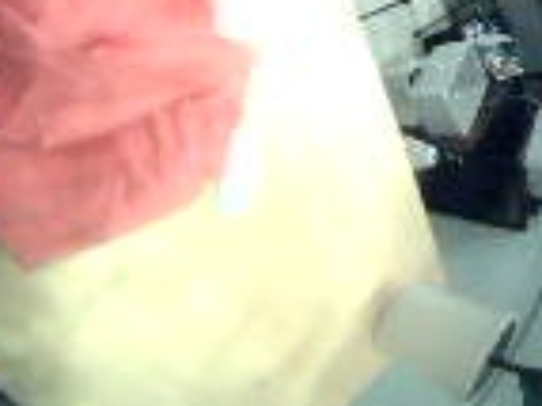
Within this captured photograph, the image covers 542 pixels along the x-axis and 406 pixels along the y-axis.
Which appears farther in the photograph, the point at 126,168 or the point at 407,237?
the point at 407,237

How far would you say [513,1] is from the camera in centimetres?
104.9

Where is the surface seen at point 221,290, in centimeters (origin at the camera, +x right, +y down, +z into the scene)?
(-6.1, 11.1, 37.6)

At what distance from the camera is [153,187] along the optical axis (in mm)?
266

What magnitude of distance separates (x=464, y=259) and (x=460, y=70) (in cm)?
94.4

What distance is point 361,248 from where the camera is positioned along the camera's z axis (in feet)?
1.537

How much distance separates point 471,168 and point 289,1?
45.98 inches

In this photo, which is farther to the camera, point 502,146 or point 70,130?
point 502,146

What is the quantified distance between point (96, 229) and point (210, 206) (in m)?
0.123

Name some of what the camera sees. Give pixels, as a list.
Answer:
- white block [437,328]
- cloth [70,85]

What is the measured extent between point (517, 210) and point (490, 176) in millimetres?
208

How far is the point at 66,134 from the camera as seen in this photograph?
184mm

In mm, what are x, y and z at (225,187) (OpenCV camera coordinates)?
(-52, -16, 337)

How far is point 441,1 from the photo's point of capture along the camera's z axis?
1.400 meters

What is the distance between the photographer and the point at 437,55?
1135 millimetres

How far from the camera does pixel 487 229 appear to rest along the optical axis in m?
1.188

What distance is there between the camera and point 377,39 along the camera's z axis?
124.8cm
